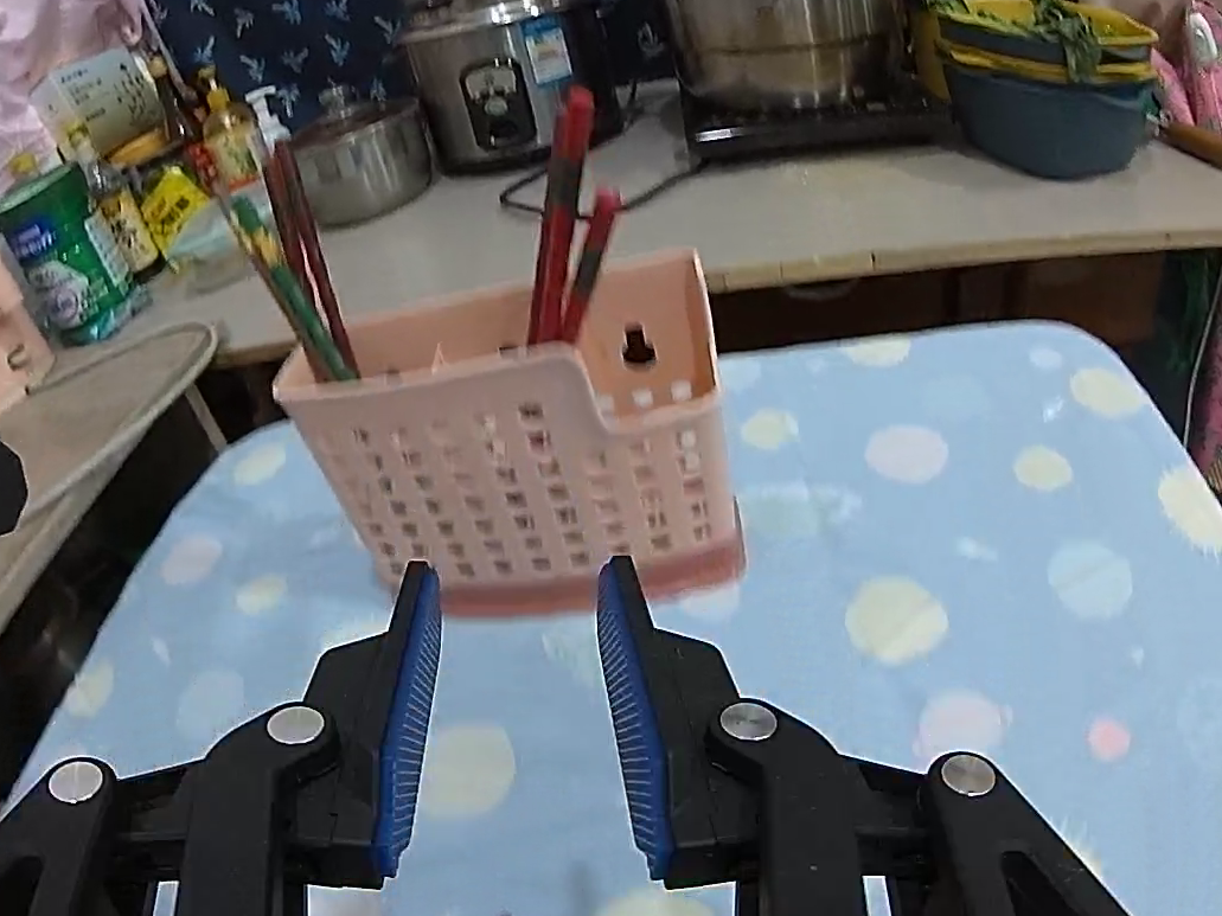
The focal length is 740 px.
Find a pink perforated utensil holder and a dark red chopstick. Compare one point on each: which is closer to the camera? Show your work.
Pink perforated utensil holder: at (477, 455), depth: about 30.5 cm
Dark red chopstick: at (575, 123), depth: about 21.5 cm
Compare the depths: 21.5 < 30.5
Closer: dark red chopstick
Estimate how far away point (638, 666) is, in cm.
9.2
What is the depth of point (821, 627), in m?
0.300
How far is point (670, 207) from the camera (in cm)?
64.6
